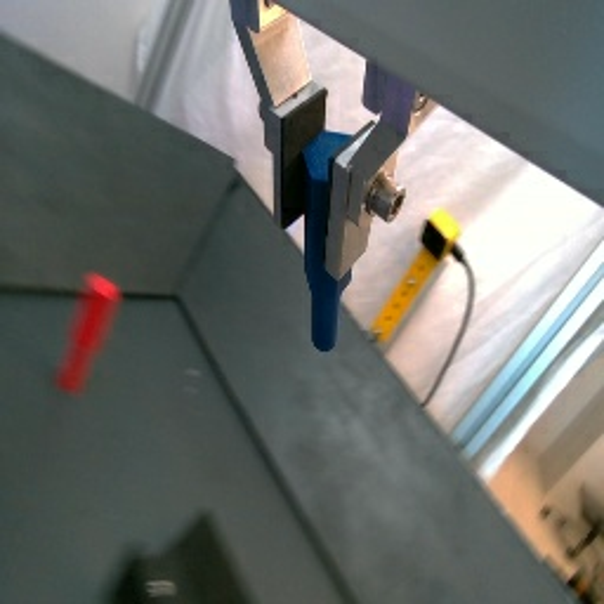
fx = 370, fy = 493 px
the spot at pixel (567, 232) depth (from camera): 522 mm
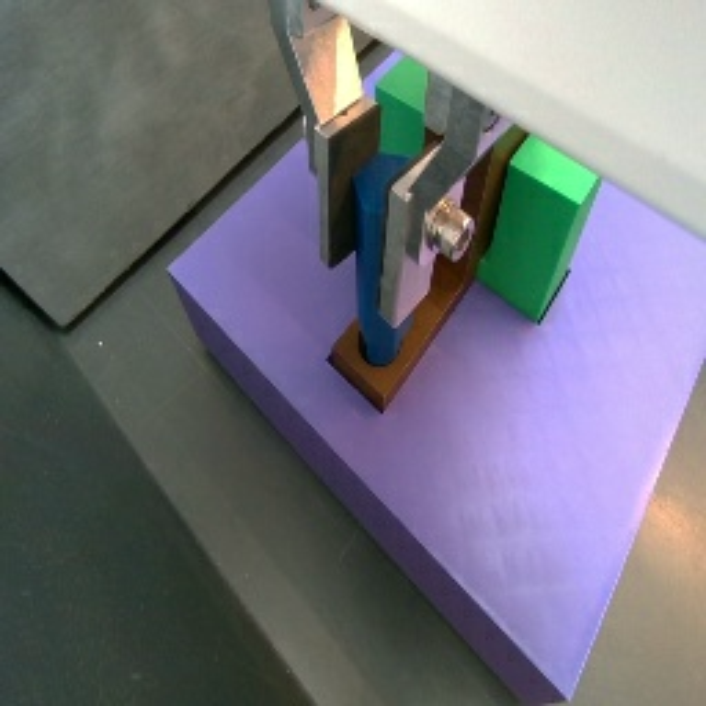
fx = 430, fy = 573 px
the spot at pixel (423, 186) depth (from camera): 112 mm
